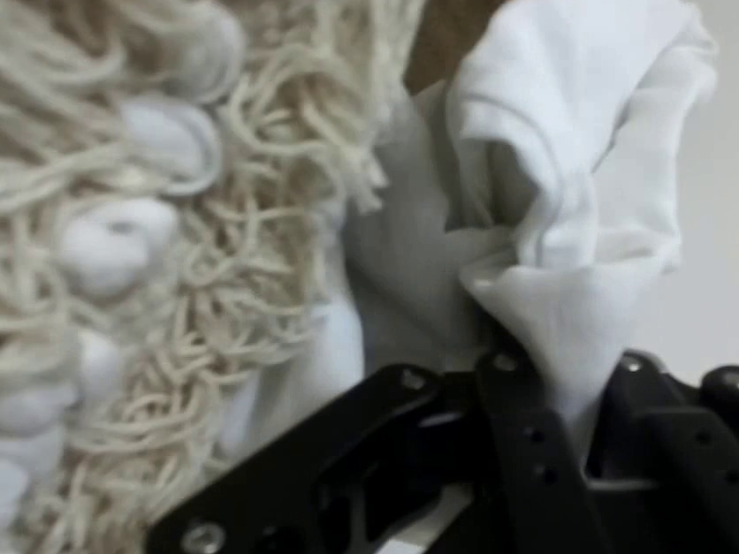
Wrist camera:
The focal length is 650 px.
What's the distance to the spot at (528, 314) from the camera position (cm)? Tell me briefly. The spot at (528, 314) is at a depth of 12.3 cm.
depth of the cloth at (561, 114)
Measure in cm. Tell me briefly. The range from the camera to the cloth at (561, 114) is 12.5 cm.
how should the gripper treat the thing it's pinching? hold it firmly and lift slowly so it doesn't snag
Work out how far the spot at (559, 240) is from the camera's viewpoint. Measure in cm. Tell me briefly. The distance between the lens and the spot at (559, 240) is 12.4 cm.
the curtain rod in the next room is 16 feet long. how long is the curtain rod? 16 feet
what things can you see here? white fabric, a shaggy beige textile with white tufts, a black gripper
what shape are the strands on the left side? they're thin, curly and string-like.
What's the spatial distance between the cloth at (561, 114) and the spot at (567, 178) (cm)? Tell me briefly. The estimated distance from the spot at (567, 178) to the cloth at (561, 114) is 1.3 cm.
